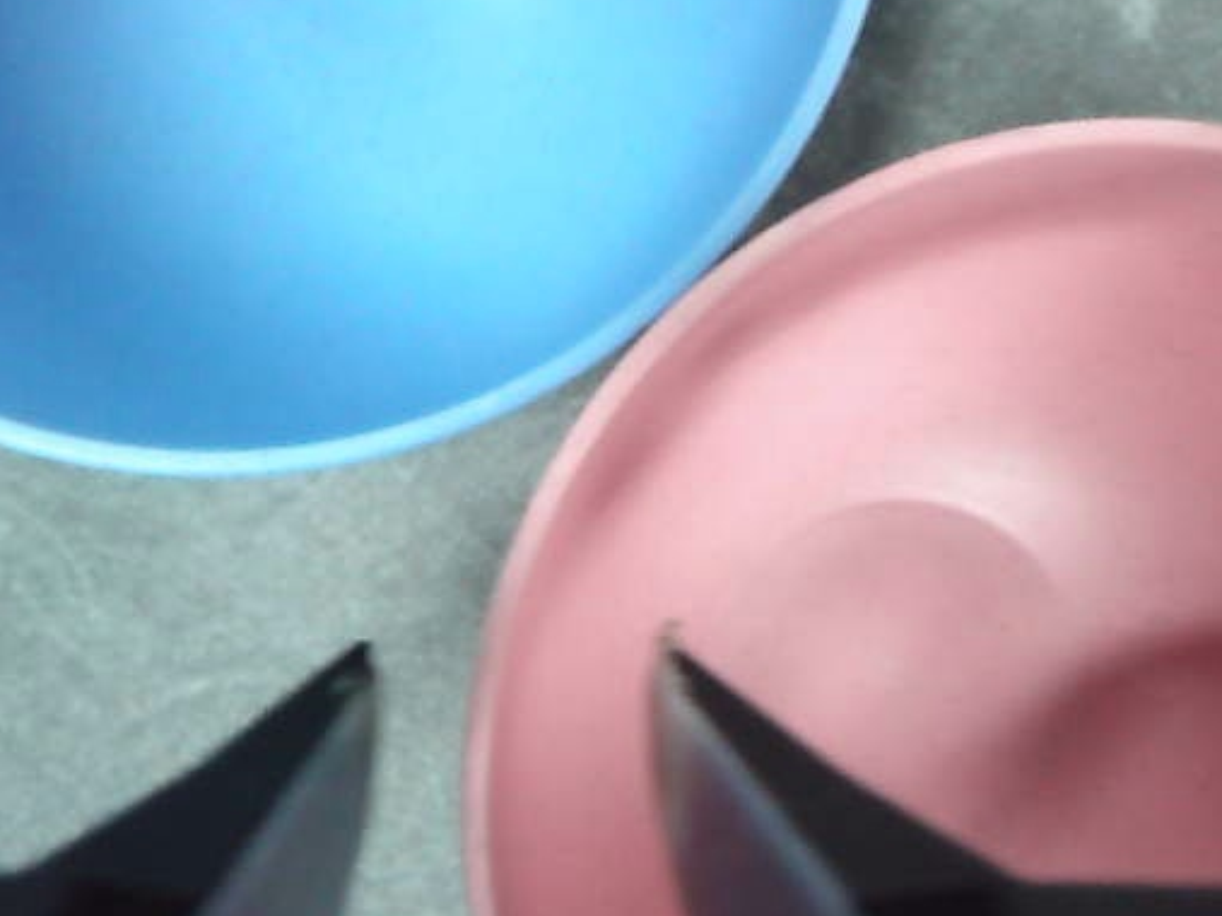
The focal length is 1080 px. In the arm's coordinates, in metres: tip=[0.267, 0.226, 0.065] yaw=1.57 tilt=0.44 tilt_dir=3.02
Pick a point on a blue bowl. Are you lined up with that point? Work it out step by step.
Blue bowl: pixel (179, 179)
Going straight down, the gripper lands at: (517, 669)
Gap right in the image ≈ -0.051 m
Gap up in the image ≈ 0.070 m
Image right, in the arm's axes = (cos(yaw), sin(yaw)) = (cos(1.57), sin(1.57)) = (0.001, 1.000)
Image up, in the arm's axes = (-sin(yaw), cos(yaw)) = (-1.000, 0.001)
Move = gap right · image right + gap up · image up = -0.051 · (0.001, 1.000) + 0.070 · (-1.000, 0.001) = (-0.070, -0.051) m
New position = tip + move = (0.267, 0.226) + (-0.070, -0.051) = (0.197, 0.175) m
Distance to move = √((-0.070)² + (-0.051)²) = 0.087 m
Lined up (within 0.02 m)? 0.087 ≥ 0.02, so no
